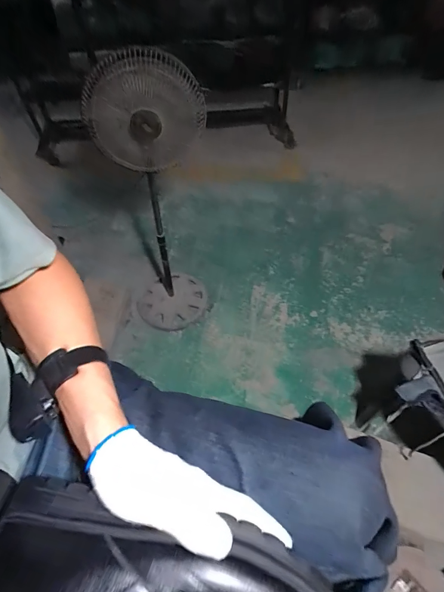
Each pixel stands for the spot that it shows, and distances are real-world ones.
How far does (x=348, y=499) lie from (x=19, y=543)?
297 millimetres

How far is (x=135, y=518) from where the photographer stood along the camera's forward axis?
11.02 inches

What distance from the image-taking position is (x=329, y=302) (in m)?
1.489

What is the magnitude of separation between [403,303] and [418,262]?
0.312 m

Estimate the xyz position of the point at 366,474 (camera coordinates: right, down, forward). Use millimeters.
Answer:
(150, 184, 358)

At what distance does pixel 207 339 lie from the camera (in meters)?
1.401

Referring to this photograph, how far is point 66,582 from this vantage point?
0.255 meters

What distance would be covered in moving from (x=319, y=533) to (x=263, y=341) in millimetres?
1053

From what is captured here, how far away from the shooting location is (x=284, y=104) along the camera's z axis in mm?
2235

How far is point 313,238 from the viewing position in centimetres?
177.5

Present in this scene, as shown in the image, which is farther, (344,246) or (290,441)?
(344,246)

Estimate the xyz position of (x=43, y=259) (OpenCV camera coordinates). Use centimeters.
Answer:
(-18.6, -3.8, 36.0)

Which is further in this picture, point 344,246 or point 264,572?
point 344,246

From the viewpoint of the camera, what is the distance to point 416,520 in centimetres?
87.1

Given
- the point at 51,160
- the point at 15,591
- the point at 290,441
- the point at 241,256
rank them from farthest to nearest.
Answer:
the point at 51,160 > the point at 241,256 > the point at 290,441 > the point at 15,591

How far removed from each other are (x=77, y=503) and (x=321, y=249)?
159.7cm

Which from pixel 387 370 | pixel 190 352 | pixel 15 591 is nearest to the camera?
pixel 15 591

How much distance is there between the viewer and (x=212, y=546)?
0.267 meters

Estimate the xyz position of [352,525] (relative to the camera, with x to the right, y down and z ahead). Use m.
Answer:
(0.129, 0.226, 0.342)

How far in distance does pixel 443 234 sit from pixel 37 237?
1926 millimetres

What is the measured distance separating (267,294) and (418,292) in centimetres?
65.8

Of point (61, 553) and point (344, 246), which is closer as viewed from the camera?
point (61, 553)

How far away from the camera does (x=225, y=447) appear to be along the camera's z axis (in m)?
0.385
